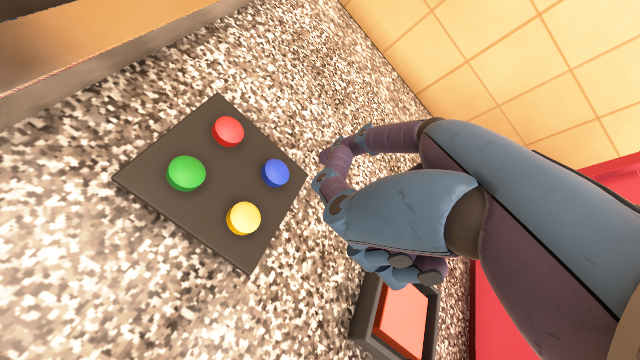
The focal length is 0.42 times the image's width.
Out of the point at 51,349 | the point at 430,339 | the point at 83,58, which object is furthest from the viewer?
the point at 430,339

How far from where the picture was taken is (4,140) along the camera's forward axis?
182mm

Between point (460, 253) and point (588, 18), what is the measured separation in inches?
23.44

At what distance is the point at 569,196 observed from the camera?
0.209ft

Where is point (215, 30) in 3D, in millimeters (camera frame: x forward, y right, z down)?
(327, -123, -175)

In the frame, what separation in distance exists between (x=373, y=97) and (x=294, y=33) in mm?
175

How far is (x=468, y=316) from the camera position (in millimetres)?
451

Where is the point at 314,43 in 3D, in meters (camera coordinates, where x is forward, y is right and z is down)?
(0.448, -0.009, -0.219)

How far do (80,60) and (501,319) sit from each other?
0.55 meters

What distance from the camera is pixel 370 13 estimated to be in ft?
1.80

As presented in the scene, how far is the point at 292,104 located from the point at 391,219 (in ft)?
0.98

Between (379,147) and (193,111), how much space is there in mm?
183

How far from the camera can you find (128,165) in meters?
0.21

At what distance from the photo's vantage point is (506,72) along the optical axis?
1.752ft

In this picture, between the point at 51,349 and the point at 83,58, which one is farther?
the point at 83,58

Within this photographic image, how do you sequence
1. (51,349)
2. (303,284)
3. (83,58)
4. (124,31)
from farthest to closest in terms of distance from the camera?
(303,284) → (124,31) → (83,58) → (51,349)

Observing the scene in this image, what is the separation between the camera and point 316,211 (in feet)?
1.07

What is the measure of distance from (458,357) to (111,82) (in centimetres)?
52.8

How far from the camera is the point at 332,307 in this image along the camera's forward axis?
0.29 m

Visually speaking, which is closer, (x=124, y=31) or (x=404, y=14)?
(x=124, y=31)

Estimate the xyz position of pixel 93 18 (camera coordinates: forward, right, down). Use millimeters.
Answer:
(209, -170, -121)

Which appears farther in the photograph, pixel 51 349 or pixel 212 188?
pixel 212 188

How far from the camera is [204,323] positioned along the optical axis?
0.22m
